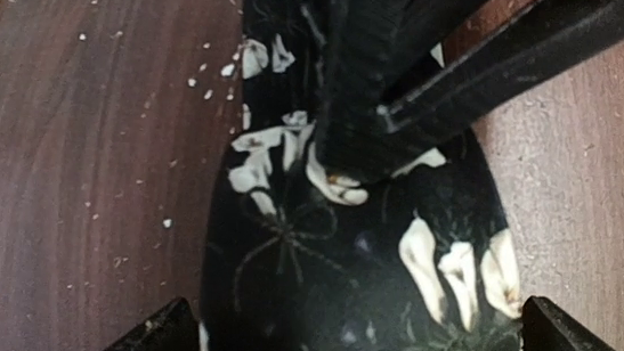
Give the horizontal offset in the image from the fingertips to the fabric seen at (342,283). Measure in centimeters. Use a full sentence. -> The left/right displacement of the fabric seen at (342,283) relative to the tool tip is 0.3 cm to the left.
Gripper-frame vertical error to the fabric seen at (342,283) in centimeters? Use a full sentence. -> Relative to where the jaws point in the wrist view, the fabric seen at (342,283) is 3.2 cm up.
